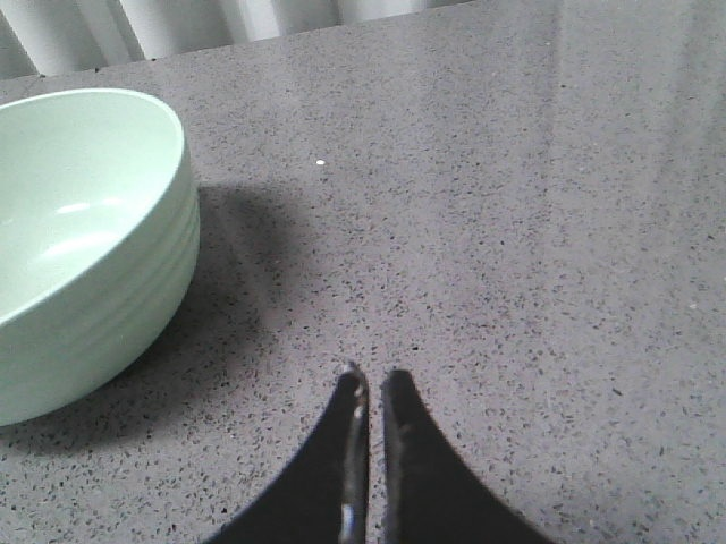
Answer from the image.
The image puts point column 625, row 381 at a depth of 9.5 inches.
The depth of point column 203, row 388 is 10.8 inches.
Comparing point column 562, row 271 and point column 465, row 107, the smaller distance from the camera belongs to point column 562, row 271.
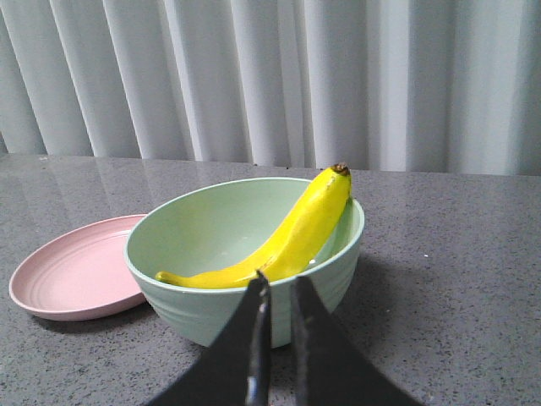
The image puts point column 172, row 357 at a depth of 13.7 inches.
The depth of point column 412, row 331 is 13.6 inches.
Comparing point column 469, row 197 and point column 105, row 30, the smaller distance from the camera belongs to point column 469, row 197.
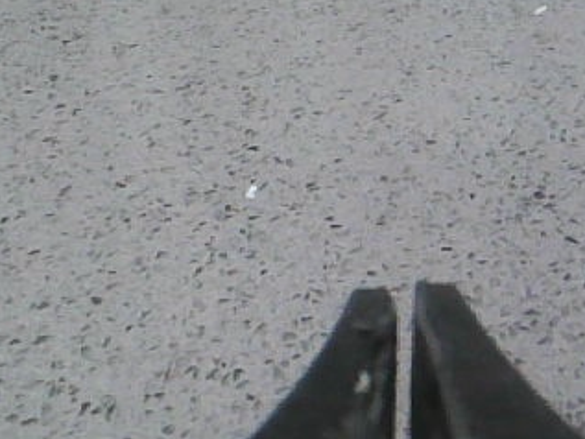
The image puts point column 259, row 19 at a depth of 11.9 inches.
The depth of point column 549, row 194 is 8.4 inches.
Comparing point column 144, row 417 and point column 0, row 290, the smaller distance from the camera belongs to point column 144, row 417.
